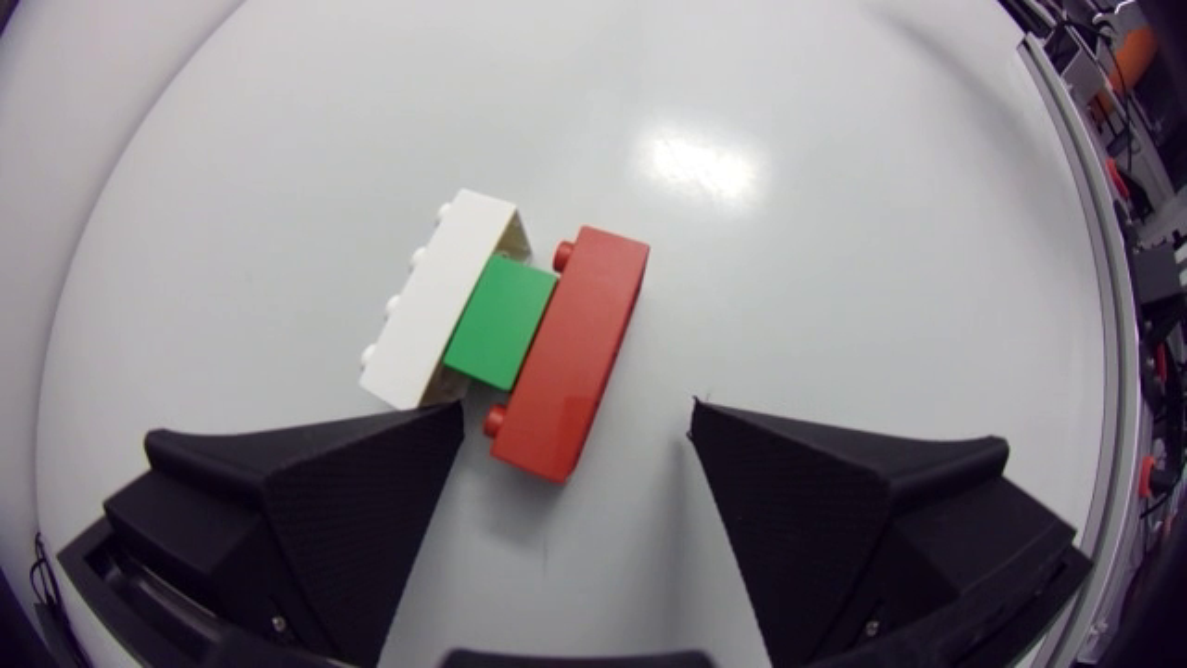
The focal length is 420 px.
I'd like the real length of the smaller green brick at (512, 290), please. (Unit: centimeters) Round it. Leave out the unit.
3
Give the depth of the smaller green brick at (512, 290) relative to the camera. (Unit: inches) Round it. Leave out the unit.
4
